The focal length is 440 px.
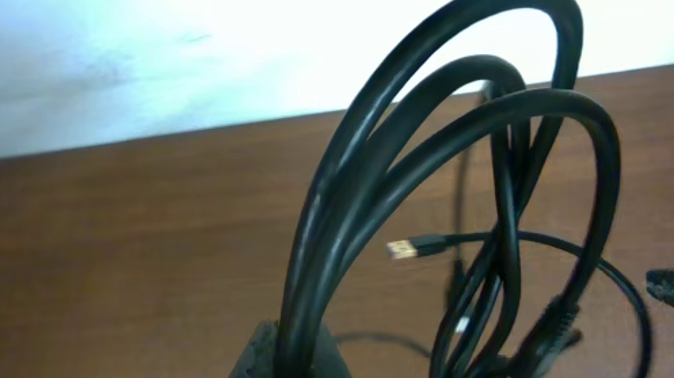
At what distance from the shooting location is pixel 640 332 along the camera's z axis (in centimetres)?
48.8

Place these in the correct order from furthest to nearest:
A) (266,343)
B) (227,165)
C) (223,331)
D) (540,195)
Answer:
(227,165) > (540,195) > (223,331) > (266,343)

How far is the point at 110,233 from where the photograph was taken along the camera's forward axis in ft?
1.888

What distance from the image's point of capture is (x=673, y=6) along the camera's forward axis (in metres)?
0.529

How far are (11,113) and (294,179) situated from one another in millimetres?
394

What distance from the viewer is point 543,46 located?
56.3cm

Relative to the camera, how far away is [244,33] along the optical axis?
0.483m

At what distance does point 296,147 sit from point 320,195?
54.0 cm

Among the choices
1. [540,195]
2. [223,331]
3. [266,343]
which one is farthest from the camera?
[540,195]

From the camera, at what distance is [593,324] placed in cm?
49.4

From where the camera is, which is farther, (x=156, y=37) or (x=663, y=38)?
(x=663, y=38)

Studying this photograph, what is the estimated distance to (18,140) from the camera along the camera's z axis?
610mm

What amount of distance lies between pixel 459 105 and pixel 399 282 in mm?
265

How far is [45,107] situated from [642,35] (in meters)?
0.766

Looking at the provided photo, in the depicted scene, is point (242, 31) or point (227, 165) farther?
point (227, 165)

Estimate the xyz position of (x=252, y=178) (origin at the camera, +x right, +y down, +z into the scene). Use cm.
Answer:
(-11.6, -1.5, 59.8)

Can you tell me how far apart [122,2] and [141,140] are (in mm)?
256

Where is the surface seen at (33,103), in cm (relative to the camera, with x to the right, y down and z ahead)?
(-40.0, -11.3, 54.5)

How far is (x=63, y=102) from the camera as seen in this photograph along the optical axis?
549mm

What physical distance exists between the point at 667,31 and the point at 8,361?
35.71 inches

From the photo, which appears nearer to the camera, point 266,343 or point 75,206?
point 266,343

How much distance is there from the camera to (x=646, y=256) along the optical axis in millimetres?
523

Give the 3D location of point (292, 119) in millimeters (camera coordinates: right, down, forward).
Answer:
(-66, -100, 636)
